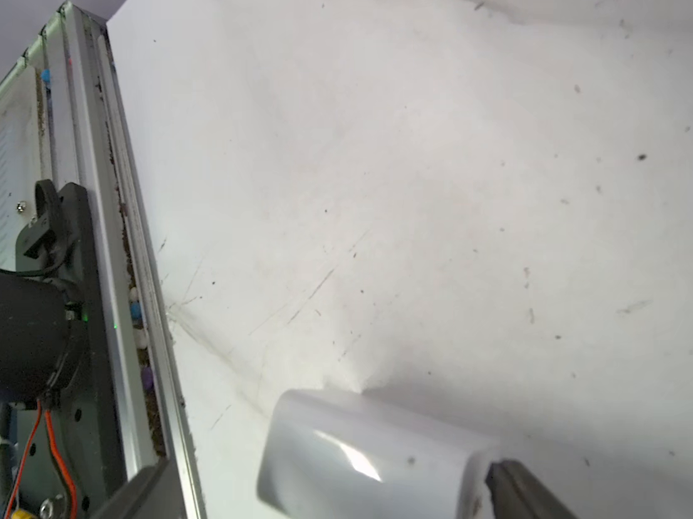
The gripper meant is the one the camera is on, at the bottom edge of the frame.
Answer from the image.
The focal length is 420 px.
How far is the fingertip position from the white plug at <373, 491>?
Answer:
1.0 centimetres
